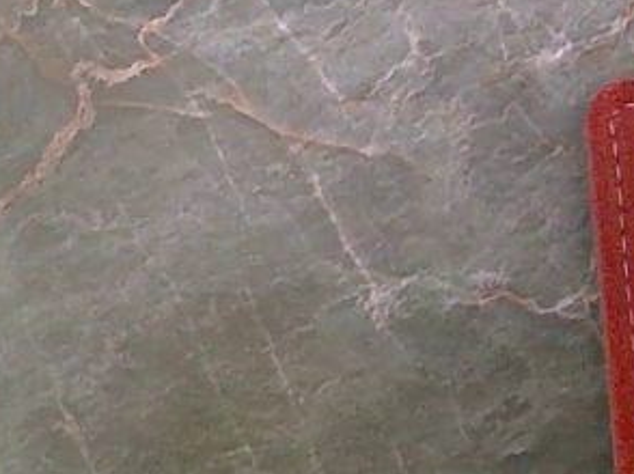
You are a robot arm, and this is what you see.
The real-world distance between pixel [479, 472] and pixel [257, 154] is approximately 5 centimetres.
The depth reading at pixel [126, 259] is 13 centimetres.
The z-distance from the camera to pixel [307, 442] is 12 centimetres.
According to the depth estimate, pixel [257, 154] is 12 centimetres from the camera.
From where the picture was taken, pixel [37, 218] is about 13 centimetres away.
